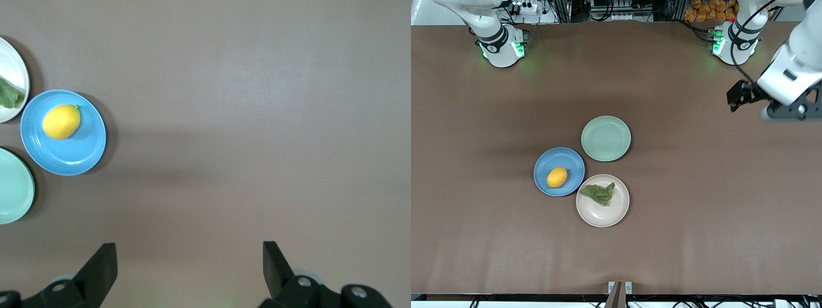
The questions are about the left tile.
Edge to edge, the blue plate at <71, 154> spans 19.8 cm.
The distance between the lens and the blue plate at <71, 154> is 59.2 cm.
